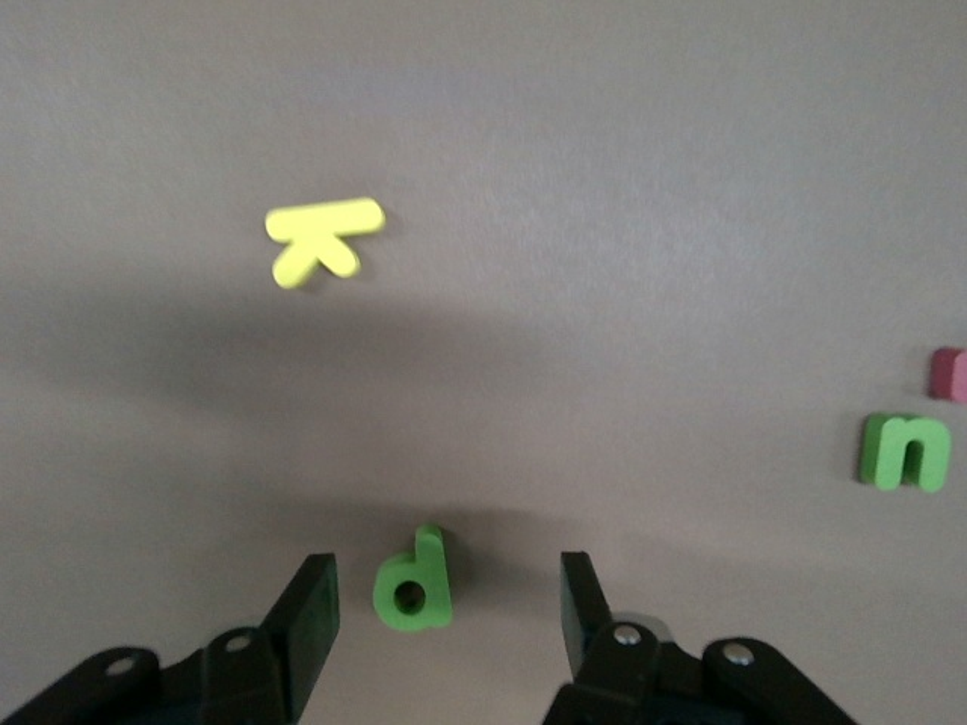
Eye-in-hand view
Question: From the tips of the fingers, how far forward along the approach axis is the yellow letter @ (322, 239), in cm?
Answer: About 1.5 cm.

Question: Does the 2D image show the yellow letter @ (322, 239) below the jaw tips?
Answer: No.

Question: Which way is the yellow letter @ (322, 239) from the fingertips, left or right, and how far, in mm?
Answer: 36 mm left, approximately.

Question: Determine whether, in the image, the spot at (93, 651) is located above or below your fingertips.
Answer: In the image, the spot at (93, 651) is below the fingertips.

